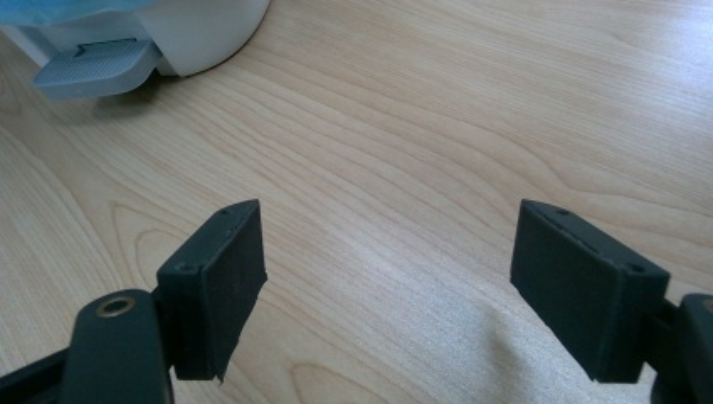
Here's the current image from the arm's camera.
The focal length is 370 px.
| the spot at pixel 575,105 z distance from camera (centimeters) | 17.2 |
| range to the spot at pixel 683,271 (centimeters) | 12.3 |
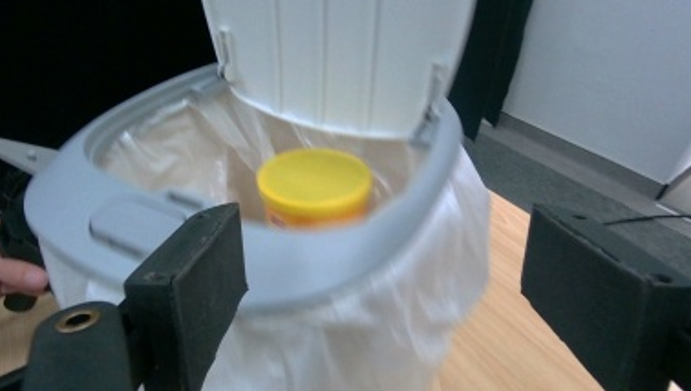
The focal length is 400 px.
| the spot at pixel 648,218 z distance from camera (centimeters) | 144.1 |
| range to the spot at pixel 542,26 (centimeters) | 157.6 |
